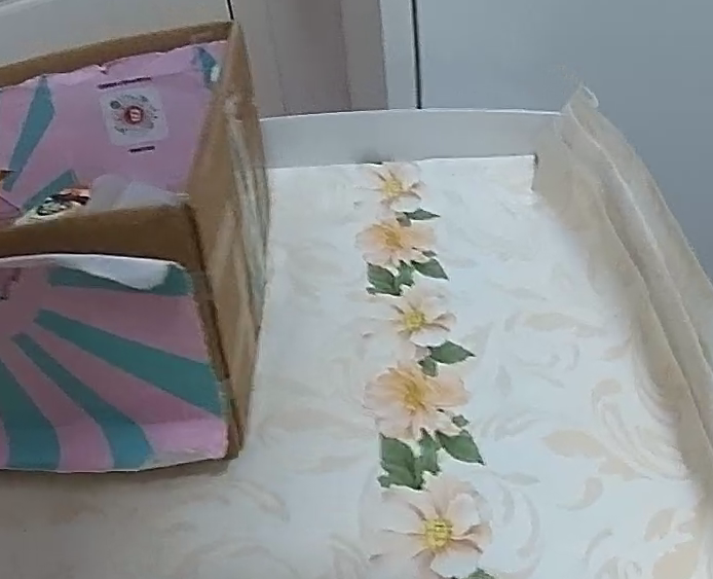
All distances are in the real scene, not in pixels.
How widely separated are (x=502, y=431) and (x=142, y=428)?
127mm

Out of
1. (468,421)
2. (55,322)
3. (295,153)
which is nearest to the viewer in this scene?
(55,322)

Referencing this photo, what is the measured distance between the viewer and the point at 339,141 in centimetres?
34.3

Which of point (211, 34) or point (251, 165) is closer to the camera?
point (251, 165)

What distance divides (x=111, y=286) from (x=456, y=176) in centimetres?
22.9

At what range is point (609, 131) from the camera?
27.7 cm

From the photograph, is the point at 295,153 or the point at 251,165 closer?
the point at 251,165

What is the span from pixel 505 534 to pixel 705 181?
1.104 feet

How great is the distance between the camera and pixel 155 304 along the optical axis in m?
0.163

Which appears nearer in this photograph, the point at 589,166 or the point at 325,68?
the point at 589,166

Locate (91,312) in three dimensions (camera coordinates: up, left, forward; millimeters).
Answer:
(-5, 72, 164)

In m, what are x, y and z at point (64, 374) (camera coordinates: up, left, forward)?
(-0.025, 0.090, 0.178)

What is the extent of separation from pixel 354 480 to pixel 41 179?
234 millimetres

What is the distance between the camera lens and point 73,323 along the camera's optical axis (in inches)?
6.52

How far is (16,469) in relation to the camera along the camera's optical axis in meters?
0.207

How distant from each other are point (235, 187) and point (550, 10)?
0.767ft

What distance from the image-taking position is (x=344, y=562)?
182 mm

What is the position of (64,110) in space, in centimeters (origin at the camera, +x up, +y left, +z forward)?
(9.6, 14.0, 28.6)

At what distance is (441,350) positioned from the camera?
0.827 ft

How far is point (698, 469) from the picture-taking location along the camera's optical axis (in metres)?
0.197

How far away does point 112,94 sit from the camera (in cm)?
28.4

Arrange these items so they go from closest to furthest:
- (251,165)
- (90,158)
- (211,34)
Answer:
1. (251,165)
2. (211,34)
3. (90,158)

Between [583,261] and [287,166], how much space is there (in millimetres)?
166
